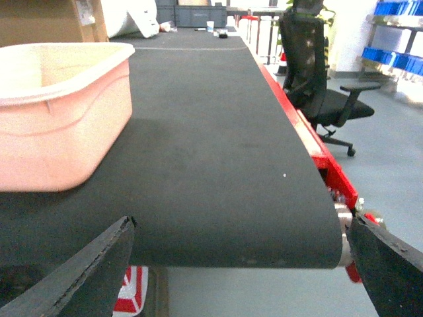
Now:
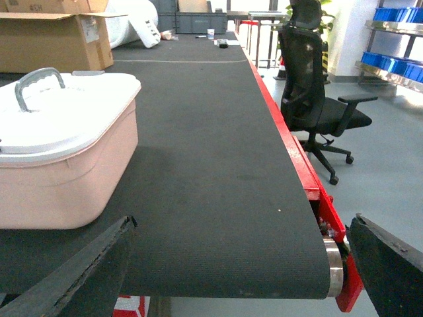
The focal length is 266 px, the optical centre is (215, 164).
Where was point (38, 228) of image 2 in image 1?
[17, 188]
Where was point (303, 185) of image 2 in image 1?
[310, 153]
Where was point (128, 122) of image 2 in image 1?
[120, 86]
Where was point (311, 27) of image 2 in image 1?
[313, 13]
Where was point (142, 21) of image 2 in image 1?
[140, 11]
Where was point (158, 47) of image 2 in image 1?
[157, 37]
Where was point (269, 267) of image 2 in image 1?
[274, 232]
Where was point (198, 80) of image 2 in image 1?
[197, 63]
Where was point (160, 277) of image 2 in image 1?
[153, 242]
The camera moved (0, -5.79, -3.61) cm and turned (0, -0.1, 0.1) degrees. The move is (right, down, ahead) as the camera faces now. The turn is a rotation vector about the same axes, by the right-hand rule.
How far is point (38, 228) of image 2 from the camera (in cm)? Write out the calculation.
In image 1: (17, 188)
Lens distortion: small
Corrected for the turn = (17, 188) rotated by (0, 0.1, -0.1) degrees = (18, 188)
Disparity in y = 188 - 228 = -40 px
Pixels from centre = 188 - 164 = 24 px
Depth = (focal length * move down - pixels from centre * move ahead) / disparity = (266 * (-5.79) - 24 * (-3.61)) / (-40) = (-1540.14 - (-86.64)) / (-40) = -1453.5 / (-40) = 36.3 cm
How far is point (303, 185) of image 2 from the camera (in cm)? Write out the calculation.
In image 1: (310, 153)
Lens distortion: small
Corrected for the turn = (310, 153) rotated by (0, 0.1, -0.1) degrees = (311, 153)
Disparity in y = 153 - 185 = -32 px
Pixels from centre = 153 - 164 = -11 px
Depth = (focal length * move down - pixels from centre * move ahead) / disparity = (266 * (-5.79) - (-11) * (-3.61)) / (-32) = (-1540.14 - 39.71) / (-32) = -1579.85 / (-32) = 49.4 cm
